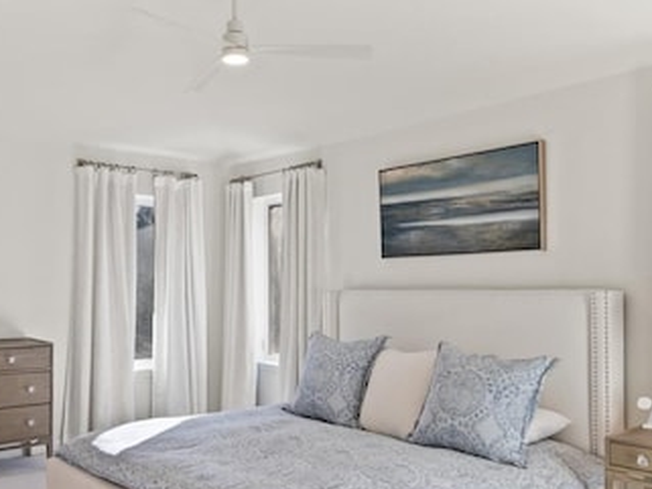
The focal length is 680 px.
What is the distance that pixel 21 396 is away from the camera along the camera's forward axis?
449cm

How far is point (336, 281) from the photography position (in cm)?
531

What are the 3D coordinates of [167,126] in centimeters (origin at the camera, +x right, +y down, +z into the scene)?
(-117, -86, 502)

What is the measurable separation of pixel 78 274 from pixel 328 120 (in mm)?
2317

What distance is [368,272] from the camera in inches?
200

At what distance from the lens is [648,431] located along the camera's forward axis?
3.28 meters

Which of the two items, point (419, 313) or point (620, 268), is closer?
point (620, 268)

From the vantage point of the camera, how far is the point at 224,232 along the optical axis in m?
6.23

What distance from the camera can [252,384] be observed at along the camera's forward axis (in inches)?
231

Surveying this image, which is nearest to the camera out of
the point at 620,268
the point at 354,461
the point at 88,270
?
the point at 354,461

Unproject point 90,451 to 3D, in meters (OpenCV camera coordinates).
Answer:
(-1.22, 1.07, 3.43)

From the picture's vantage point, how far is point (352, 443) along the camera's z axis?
11.3 feet

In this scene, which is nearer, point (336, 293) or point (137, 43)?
point (137, 43)

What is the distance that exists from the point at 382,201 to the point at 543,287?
1.37 m

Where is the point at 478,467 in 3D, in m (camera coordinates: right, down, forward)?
(0.67, 1.00, 3.03)

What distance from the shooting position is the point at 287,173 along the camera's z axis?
18.4 feet

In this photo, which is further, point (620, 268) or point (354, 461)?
point (620, 268)

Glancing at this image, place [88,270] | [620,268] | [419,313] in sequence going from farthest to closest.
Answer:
[88,270]
[419,313]
[620,268]

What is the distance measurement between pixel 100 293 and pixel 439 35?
3.38 meters

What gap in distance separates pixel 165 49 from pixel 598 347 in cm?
270

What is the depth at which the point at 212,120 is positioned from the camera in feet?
16.0

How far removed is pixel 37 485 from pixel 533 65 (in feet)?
13.1

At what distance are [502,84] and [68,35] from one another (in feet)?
7.89
